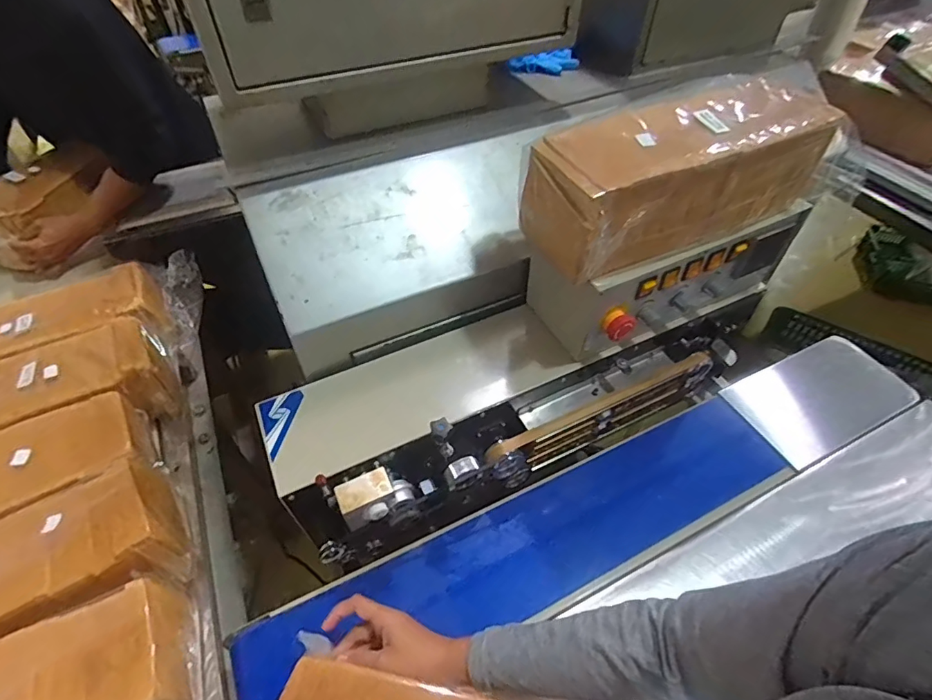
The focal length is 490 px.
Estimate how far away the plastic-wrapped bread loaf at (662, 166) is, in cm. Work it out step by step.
Edge pixels: (520, 225), (847, 119)
True size ≈ 40.6 cm
Size in the image = √((847 − 520)² + (225 − 119)²) = 344 px
Depth = focal length × true size / size in the image = 490 × 40.6 / 344 = 57.8 cm
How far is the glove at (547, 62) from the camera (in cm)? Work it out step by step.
Edge pixels: (510, 70), (578, 59)
True size ≈ 12.1 cm
Size in the image = √((578 − 510)² + (70 − 59)²) = 69 px
Depth = focal length × true size / size in the image = 490 × 12.1 / 69 = 85.9 cm
